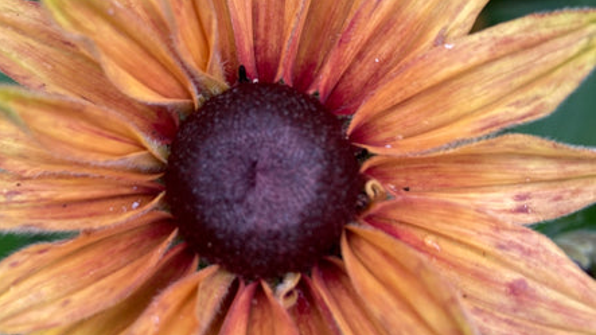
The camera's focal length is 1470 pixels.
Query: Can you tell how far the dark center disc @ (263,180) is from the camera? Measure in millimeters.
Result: 148 mm
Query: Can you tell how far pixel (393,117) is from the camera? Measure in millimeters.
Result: 151 mm
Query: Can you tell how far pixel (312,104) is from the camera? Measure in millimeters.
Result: 155 mm
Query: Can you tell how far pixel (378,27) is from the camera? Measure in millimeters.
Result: 152 mm
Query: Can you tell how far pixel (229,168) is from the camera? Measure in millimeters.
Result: 149 mm
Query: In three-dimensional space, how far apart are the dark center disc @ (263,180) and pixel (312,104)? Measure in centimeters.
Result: 1.2 cm
